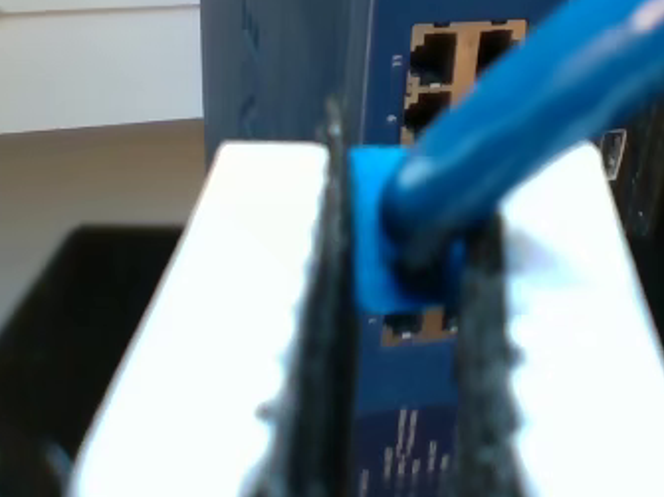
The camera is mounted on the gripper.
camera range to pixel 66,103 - 3.1 m.
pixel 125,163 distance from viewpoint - 3.2 m.
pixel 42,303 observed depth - 0.1 m.
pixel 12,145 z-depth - 3.2 m.
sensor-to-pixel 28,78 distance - 3.1 m.
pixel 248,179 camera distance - 0.1 m.
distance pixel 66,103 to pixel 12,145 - 0.2 m.
